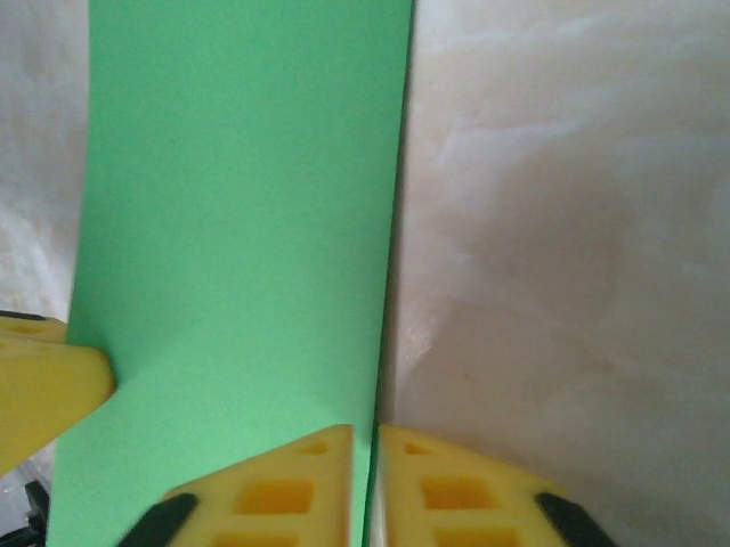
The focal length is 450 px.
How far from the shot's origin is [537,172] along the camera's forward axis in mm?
65

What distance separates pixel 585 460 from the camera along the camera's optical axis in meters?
0.072

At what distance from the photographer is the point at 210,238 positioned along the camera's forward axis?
10.9 cm

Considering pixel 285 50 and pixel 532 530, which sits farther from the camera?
pixel 285 50

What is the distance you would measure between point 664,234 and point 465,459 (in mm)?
45

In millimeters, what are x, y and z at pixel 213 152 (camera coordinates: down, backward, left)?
(-29, -104, 35)

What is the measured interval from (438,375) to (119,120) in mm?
105

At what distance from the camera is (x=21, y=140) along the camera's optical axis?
21.1 centimetres

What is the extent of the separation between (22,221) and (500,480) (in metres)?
0.281

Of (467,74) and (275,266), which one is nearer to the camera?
(467,74)

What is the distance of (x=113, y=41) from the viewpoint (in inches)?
4.53

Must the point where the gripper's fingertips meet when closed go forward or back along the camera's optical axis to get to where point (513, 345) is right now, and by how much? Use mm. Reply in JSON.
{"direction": "back", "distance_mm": 18}

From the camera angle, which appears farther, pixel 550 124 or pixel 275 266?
pixel 275 266

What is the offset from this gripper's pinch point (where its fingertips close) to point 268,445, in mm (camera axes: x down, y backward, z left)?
(7, -20, 25)

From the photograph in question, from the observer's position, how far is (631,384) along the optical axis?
2.54 inches

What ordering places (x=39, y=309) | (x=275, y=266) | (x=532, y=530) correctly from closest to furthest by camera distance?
(x=532, y=530)
(x=275, y=266)
(x=39, y=309)

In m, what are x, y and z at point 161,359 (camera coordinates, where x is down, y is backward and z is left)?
(0.023, -0.124, 0.057)

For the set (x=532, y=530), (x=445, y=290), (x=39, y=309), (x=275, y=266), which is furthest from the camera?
(x=39, y=309)

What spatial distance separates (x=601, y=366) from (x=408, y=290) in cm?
3.5

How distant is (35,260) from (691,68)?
29.5 centimetres

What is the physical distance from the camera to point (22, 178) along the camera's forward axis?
0.737 ft

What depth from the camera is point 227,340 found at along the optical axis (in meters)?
0.113

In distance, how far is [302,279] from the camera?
0.099 metres

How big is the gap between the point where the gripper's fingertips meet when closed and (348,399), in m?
0.012

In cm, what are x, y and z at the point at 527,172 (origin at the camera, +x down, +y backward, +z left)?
(-1.6, -6.6, -2.4)

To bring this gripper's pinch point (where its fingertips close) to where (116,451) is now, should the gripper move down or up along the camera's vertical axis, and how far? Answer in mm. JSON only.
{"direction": "down", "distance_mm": 20}

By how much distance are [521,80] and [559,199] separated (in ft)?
0.059
